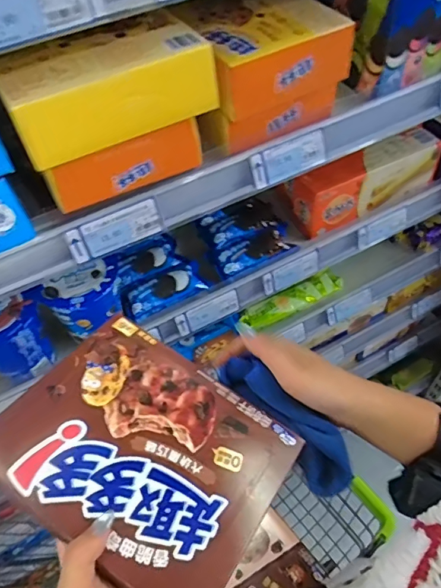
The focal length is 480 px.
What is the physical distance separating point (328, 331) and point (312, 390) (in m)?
0.614

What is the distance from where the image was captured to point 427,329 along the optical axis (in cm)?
125.5

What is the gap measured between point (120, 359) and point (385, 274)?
0.710 metres

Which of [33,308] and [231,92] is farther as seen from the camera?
[33,308]

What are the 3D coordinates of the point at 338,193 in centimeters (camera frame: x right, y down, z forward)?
(16.5, -14.0, 67.0)

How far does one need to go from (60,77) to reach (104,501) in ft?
0.996

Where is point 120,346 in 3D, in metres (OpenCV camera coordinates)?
(-0.083, 0.045, 0.397)

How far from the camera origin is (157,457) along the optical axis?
1.122ft

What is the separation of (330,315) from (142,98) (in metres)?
0.575

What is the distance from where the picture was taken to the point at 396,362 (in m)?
1.272

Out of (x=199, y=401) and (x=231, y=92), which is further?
(x=231, y=92)

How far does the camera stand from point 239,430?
0.371m

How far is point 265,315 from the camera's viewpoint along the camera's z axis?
0.786 m

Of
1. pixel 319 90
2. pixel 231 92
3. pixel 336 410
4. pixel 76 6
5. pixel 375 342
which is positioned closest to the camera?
pixel 76 6

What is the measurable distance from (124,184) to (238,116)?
0.129 m

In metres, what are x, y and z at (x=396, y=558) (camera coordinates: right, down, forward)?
(0.101, 0.151, 0.262)

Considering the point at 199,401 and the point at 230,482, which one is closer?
the point at 230,482

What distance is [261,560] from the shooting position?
827 mm

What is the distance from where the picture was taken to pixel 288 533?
0.847m

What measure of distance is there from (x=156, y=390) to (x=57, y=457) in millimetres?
88

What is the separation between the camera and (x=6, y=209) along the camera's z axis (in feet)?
1.254

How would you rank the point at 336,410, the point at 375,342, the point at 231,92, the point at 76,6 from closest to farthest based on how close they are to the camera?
the point at 76,6 → the point at 336,410 → the point at 231,92 → the point at 375,342

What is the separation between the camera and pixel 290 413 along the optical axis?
38.6 cm
